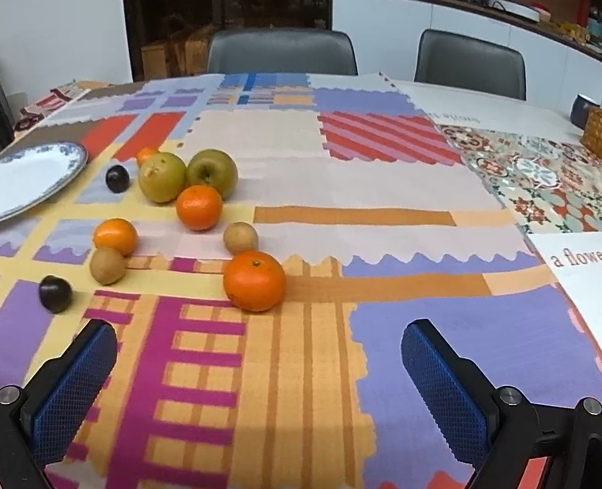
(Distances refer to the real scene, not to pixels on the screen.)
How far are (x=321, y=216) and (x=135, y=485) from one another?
0.847 feet

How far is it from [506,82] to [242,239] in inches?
39.96

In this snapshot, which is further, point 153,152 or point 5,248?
point 153,152

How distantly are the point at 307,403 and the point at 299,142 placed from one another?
33.9cm

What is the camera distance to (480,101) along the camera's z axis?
692mm

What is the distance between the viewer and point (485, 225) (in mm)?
318

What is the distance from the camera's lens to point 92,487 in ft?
0.410

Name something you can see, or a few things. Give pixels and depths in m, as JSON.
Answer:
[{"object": "large orange", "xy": [254, 281], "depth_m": 0.215}, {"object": "patchwork tablecloth", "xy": [300, 370], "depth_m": 0.199}]

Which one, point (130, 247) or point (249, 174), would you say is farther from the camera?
point (249, 174)

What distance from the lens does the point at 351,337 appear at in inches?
8.63

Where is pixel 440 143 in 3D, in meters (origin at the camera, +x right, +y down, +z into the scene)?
(0.206, -0.142, 0.461)

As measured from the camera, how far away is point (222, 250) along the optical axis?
0.275 meters

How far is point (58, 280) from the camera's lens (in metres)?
0.205

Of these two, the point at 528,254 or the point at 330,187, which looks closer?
the point at 528,254

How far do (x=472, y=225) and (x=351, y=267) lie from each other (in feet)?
0.476

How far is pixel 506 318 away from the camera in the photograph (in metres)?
0.229

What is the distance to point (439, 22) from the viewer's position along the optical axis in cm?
106.1

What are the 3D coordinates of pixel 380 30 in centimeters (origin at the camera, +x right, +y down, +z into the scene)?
(32.3, -78.8, 109.2)
